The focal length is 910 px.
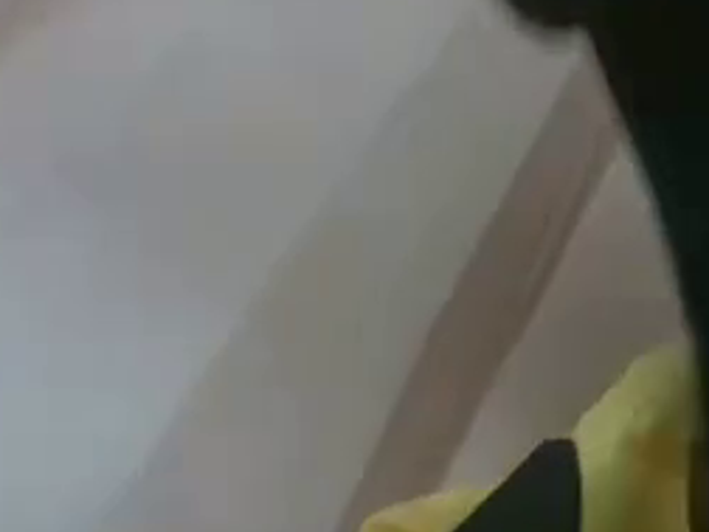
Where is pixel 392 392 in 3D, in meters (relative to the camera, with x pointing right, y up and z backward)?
(0.007, -0.021, -0.153)

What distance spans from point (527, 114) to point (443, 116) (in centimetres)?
1.7

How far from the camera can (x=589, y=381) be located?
151 mm

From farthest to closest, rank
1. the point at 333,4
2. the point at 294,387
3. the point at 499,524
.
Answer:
the point at 333,4 → the point at 294,387 → the point at 499,524

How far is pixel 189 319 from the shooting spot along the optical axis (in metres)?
0.17

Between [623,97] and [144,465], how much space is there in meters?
0.09

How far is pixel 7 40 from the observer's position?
20.8 cm

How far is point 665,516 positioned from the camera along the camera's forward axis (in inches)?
4.75

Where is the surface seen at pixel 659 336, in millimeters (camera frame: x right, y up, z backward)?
(53, -12, -155)

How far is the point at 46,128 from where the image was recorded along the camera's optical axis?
0.633 feet

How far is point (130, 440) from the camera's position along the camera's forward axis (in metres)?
0.15

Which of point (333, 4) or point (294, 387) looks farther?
point (333, 4)

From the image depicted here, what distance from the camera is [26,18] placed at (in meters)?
0.21

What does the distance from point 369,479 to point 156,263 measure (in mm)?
57

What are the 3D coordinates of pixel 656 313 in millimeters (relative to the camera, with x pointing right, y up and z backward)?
(54, -8, -157)

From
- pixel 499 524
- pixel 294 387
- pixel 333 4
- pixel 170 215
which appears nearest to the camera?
pixel 499 524

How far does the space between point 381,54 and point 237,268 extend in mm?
60

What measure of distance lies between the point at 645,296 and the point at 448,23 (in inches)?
3.13

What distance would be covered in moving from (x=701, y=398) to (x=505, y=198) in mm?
74

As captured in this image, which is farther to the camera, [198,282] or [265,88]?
[265,88]

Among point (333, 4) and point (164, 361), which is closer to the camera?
point (164, 361)

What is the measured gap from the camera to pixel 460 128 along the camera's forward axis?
186mm

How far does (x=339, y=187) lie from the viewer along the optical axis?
179 millimetres
